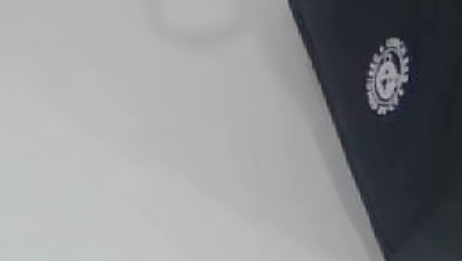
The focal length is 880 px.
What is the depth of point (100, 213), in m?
0.447
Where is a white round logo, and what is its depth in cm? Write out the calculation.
Position in the image: (389, 70)
Opposite edges: (376, 111), (400, 40)
Size in pixels = sqrt((400 - 376)^2 + (111 - 40)^2) = 75 px
Physical size: about 3.5 cm
Distance from the camera = focal length * physical size / size in pixels = 880 * 3.5 / 75 = 41.1 cm
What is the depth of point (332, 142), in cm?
46.8
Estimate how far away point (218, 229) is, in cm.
43.6
